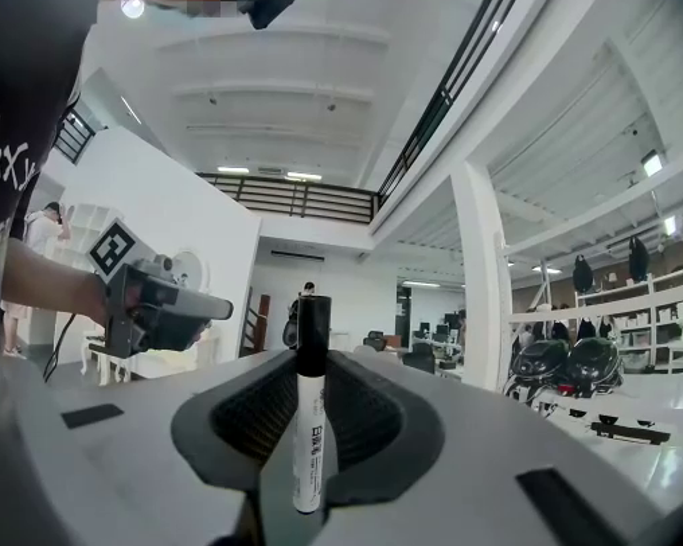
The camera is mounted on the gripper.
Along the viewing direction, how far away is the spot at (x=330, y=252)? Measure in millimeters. The camera is 4793 millimeters from the spot at (x=330, y=252).
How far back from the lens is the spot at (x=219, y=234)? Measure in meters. Roughly 1.903 meters.
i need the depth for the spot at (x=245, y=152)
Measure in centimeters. 596.5 centimeters from the camera.
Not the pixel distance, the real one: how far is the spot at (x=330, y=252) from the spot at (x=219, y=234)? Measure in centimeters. About 307.0 centimeters apart.
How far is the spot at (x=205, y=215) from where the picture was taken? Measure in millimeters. About 1872 millimeters.
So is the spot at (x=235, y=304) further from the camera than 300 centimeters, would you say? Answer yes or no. no
